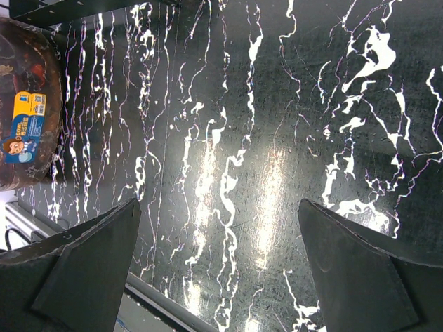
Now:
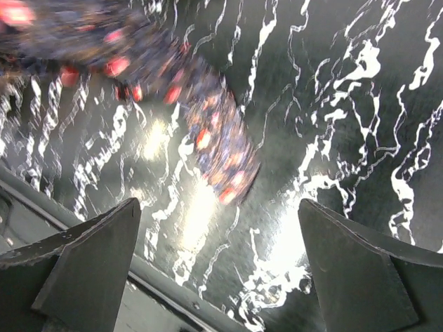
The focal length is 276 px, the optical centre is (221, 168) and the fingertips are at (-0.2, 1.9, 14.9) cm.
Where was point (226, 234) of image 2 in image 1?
[259, 277]
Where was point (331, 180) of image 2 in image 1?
[363, 204]
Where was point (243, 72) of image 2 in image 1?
[240, 99]
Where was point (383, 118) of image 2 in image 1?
[414, 117]
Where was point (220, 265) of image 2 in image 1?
[258, 312]
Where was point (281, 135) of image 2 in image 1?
[295, 159]
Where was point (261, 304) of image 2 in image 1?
out of view
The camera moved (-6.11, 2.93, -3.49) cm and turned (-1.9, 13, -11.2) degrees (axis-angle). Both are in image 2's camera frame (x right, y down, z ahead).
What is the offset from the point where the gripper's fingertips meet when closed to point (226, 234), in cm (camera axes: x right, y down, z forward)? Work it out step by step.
Match in image 1: (259, 277)
Lens distortion: small
With the camera's turn undone = (259, 277) rotated by (1.9, -13, 11.2) degrees = (176, 266)
Parallax in x = 176 - 226 = -50 px
Pixels from centre = 176 - 221 = -45 px
Depth = (focal length * move right - pixels from centre * move ahead) / parallax = (276 * (-6.11) - (-45) * (-3.49)) / (-50) = (-1686.36 - 157.05) / (-50) = -1843.41 / (-50) = 36.9 cm
Right of the camera = (x - centre x) * depth / focal length = (226 - 221) * 36.9 / 276 = 0.7 cm
Down from the camera = (y - centre y) * depth / focal length = (234 - 168) * 36.9 / 276 = 8.8 cm
Offset = (right, down, depth) - fingertips = (0.7, 8.8, 36.9) - (-0.2, 1.9, 14.9) = (0.9, 6.9, 22.0) cm
Between the fingers? no
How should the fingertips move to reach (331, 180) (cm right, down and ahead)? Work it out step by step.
Match in image 1: (363, 204)
Lens distortion: small
With the camera's turn undone = (363, 204) rotated by (1.9, -13, 11.2) degrees = (283, 211)
Parallax in x = 283 - 331 = -48 px
Pixels from centre = 283 - 221 = 62 px
Depth = (focal length * move right - pixels from centre * move ahead) / parallax = (276 * (-6.11) - 62 * (-3.49)) / (-48) = (-1686.36 - (-216.38)) / (-48) = -1469.98 / (-48) = 30.6 cm
Right of the camera = (x - centre x) * depth / focal length = (331 - 221) * 30.6 / 276 = 12.2 cm
Down from the camera = (y - centre y) * depth / focal length = (180 - 168) * 30.6 / 276 = 1.3 cm
Offset = (right, down, depth) - fingertips = (12.2, 1.3, 30.6) - (-0.2, 1.9, 14.9) = (12.4, -0.6, 15.7) cm
Between the fingers? no
